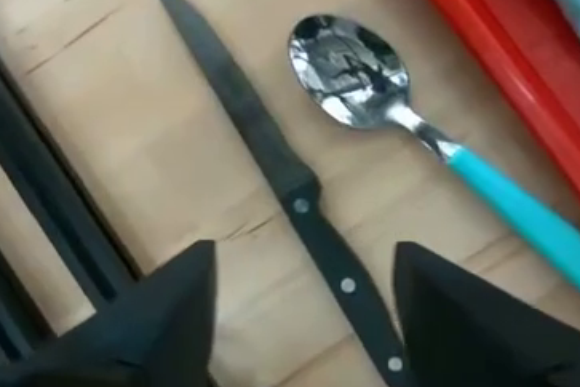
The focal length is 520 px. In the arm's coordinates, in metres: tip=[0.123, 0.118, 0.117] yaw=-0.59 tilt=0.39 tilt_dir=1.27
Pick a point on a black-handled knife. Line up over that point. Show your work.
Black-handled knife: pixel (285, 191)
Where the gripper would land: (320, 228)
Gap right in the image ≈ -0.016 m
Gap up in the image ≈ 0.016 m
Image right, in the arm's axes = (cos(yaw), sin(yaw)) = (cos(-0.59), sin(-0.59)) = (0.831, -0.556)
Image up, in the arm's axes = (-sin(yaw), cos(yaw)) = (0.556, 0.831)
Move = gap right × image right + gap up × image up = -0.016 × (0.831, -0.556) + 0.016 × (0.556, 0.831) = (-0.004, 0.022) m
Goal = tip + move = (0.123, 0.118) + (-0.004, 0.022) = (0.119, 0.140) m
Length of the move = √((-0.004)² + 0.022²) = 0.022 m
Lined up before the move (within 0.02 m)? 0.022 ≥ 0.02, so no
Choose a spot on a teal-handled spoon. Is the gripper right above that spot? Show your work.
Teal-handled spoon: pixel (454, 157)
Where the gripper would land: (320, 228)
Gap right in the image ≈ 0.056 m
Gap up in the image ≈ 0.030 m
Image right, in the arm's axes = (cos(yaw), sin(yaw)) = (cos(-0.59), sin(-0.59)) = (0.831, -0.556)
Image up, in the arm's axes = (-sin(yaw), cos(yaw)) = (0.556, 0.831)
Move = gap right × image right + gap up × image up = 0.056 × (0.831, -0.556) + 0.030 × (0.556, 0.831) = (0.063, -0.006) m
Goal = tip + move = (0.123, 0.118) + (0.063, -0.006) = (0.186, 0.112) m
Length of the move = √(0.063² + (-0.006)²) = 0.063 m
Lined up (within 0.02 m)? 0.063 ≥ 0.02, so no
